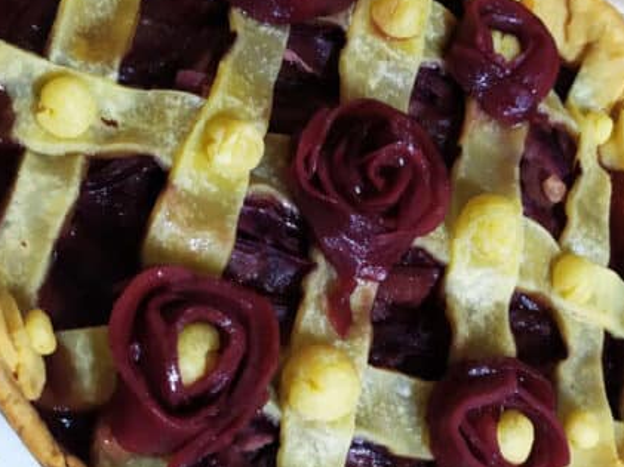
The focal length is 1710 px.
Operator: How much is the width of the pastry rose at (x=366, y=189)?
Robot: roughly 4.5 cm
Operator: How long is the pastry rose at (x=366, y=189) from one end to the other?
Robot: Best guess, 6.8 cm.
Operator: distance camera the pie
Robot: About 50.1 cm from the camera.
